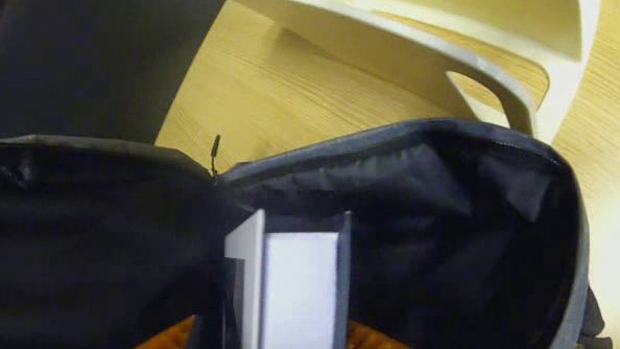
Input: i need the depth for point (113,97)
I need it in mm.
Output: 433 mm.
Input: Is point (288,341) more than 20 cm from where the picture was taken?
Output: No.
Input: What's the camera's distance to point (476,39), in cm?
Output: 22.2 cm.
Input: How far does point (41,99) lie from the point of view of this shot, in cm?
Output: 34.5 cm.
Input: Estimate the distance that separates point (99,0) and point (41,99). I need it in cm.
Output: 18.1 cm.
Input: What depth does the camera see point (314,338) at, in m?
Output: 0.088 m.
